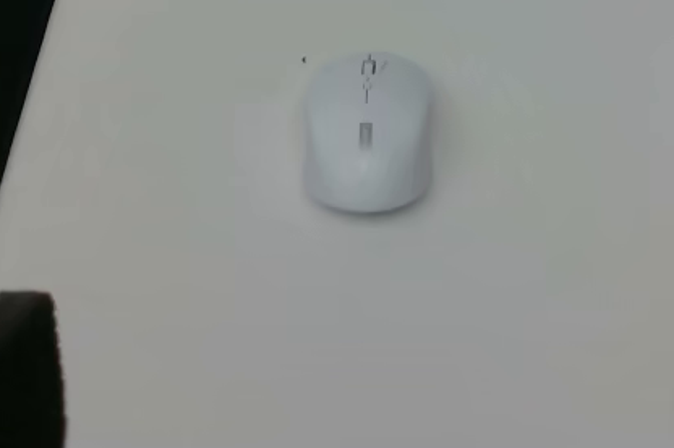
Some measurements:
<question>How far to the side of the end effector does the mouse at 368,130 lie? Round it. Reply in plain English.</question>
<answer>2cm to the right.</answer>
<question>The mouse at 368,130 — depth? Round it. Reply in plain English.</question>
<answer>Around 46cm.</answer>
